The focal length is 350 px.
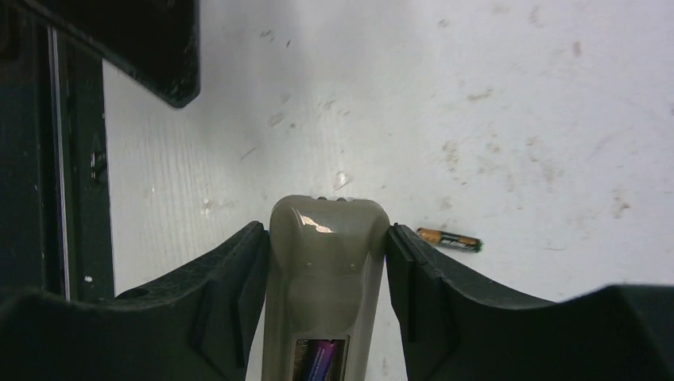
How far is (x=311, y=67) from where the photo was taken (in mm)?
240

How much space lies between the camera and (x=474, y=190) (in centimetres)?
24.1

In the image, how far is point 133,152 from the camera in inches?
8.56

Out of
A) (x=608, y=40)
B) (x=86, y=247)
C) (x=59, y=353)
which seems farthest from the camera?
(x=608, y=40)

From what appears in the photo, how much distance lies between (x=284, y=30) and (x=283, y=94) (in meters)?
0.047

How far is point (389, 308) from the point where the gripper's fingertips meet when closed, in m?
0.101

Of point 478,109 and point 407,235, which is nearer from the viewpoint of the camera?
point 407,235

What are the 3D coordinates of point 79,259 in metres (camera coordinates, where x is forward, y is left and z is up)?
(0.209, 0.156, -0.043)

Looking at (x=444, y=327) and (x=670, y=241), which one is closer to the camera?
(x=444, y=327)

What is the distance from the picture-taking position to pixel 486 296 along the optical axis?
0.243 ft

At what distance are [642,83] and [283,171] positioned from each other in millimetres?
291

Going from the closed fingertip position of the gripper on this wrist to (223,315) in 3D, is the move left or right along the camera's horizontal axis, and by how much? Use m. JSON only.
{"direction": "left", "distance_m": 0.026}

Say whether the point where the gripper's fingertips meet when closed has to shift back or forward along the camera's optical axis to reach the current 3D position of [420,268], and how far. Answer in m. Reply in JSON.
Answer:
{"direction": "back", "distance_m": 0.051}

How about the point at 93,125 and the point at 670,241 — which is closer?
the point at 93,125

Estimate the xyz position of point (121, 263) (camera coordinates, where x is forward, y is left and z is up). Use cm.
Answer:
(20.7, 12.9, -4.4)

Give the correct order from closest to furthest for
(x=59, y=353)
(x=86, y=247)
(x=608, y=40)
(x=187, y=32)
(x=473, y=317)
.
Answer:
(x=59, y=353), (x=473, y=317), (x=187, y=32), (x=86, y=247), (x=608, y=40)

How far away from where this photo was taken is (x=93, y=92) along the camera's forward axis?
0.222m

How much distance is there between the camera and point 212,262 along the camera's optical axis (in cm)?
9.8

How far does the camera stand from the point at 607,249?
0.247 m

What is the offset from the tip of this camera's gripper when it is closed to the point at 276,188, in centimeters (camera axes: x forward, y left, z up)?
(7.6, 3.4, 1.9)

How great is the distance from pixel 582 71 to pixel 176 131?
0.998 feet

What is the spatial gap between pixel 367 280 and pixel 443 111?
0.155 m

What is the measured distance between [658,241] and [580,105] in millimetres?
115

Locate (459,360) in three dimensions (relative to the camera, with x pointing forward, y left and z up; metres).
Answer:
(0.069, -0.025, -0.035)

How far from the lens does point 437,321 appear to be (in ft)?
0.271

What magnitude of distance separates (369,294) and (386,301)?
0.287 feet

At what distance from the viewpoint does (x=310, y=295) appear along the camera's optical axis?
0.448 ft
